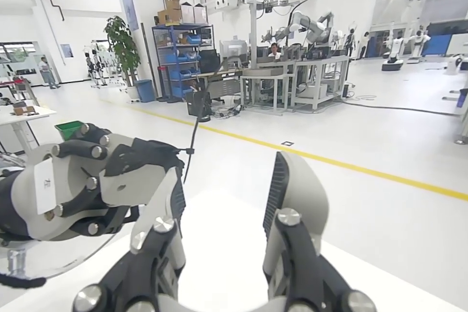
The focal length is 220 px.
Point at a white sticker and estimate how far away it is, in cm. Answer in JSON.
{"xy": [43, 171], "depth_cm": 15.9}
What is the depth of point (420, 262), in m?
1.155
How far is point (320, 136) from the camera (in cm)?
275.9
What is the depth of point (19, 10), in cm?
512.1
